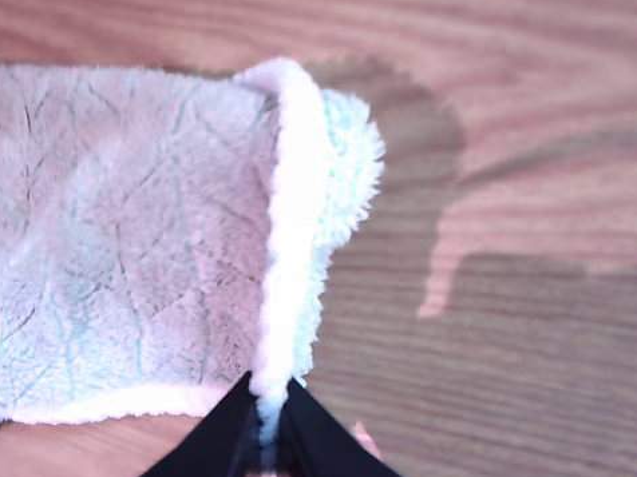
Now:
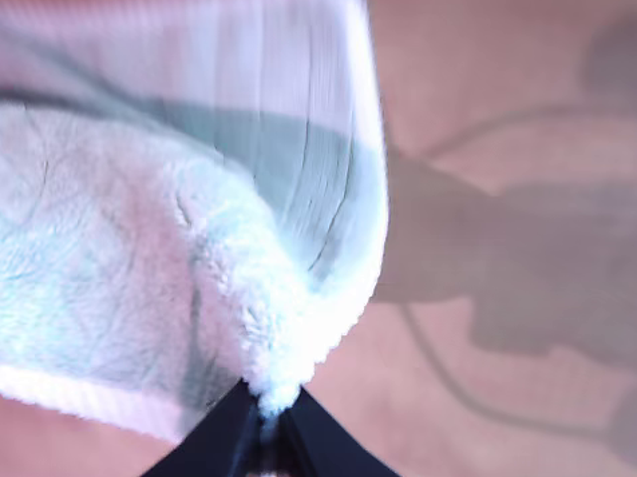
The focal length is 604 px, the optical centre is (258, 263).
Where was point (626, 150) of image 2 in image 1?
out of view
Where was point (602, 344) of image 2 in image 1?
out of view
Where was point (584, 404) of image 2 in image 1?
out of view
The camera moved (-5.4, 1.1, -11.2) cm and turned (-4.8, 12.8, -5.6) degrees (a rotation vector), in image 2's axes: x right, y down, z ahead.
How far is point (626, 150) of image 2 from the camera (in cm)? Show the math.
Same point in image 1: out of view, so can't triangulate
Depth by eye ≈ 23.7 cm
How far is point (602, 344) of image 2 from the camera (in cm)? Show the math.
Same point in image 1: out of view, so can't triangulate
Depth by eye ≈ 23.9 cm
